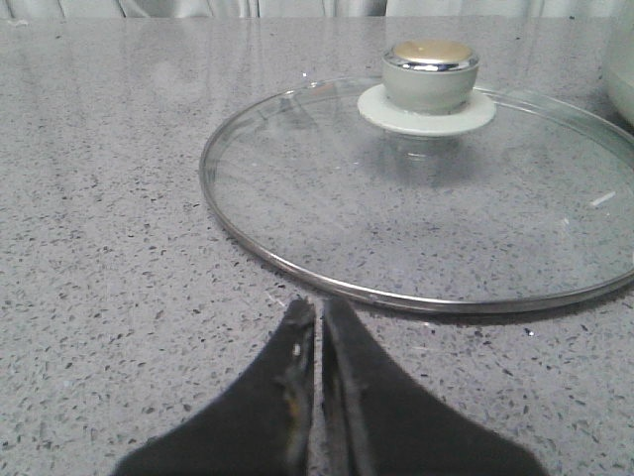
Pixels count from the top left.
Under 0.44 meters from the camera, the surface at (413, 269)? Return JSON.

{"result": true}

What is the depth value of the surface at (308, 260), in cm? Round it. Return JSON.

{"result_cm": 21}

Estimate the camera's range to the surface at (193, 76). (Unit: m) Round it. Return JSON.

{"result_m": 0.41}

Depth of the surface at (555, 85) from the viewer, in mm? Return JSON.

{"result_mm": 386}

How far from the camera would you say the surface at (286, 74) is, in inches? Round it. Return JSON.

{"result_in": 16}

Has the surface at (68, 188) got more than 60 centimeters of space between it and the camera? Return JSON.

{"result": false}

